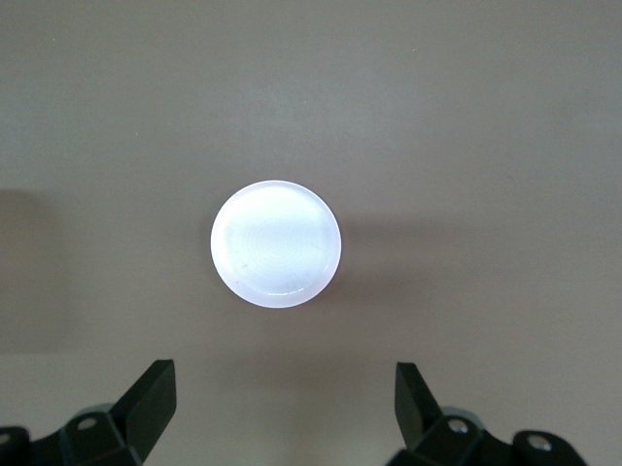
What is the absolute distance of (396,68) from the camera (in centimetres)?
50.3

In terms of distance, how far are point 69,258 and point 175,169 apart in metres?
0.216

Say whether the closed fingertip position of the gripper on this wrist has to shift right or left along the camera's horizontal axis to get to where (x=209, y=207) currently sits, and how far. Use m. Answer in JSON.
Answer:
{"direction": "left", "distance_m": 0.139}

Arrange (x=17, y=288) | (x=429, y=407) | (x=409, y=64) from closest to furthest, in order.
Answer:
(x=429, y=407)
(x=409, y=64)
(x=17, y=288)

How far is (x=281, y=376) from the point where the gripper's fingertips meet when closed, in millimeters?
453

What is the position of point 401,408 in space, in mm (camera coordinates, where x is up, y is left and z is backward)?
(-66, -34, -143)

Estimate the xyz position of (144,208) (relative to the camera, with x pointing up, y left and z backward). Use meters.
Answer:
(0.038, 0.246, -0.545)

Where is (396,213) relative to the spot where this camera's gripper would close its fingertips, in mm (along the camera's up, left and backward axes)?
(90, -129, -373)

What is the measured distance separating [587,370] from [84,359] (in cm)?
78.1

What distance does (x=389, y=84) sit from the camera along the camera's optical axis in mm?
507

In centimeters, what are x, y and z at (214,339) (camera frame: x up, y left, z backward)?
(-16.2, 15.3, -57.8)

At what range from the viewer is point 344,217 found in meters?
0.540

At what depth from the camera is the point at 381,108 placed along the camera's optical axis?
513mm

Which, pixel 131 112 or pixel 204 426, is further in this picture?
pixel 204 426

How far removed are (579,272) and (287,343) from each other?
444 millimetres

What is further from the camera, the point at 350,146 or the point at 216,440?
the point at 216,440

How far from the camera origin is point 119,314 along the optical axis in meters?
0.575

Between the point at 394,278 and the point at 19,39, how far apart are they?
2.022ft

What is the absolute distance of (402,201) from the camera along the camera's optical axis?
0.534 m

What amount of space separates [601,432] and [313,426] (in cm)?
44.8

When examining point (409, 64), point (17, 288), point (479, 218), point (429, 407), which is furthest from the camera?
point (17, 288)

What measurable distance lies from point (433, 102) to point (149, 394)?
0.500 meters

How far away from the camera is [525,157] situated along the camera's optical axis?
519 millimetres

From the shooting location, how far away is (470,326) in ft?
1.846

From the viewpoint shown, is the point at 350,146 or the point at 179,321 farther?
the point at 179,321

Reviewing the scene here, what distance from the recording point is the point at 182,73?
0.511m

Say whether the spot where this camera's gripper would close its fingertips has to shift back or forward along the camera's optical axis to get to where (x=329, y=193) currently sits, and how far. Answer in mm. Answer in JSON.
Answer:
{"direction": "forward", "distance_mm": 371}
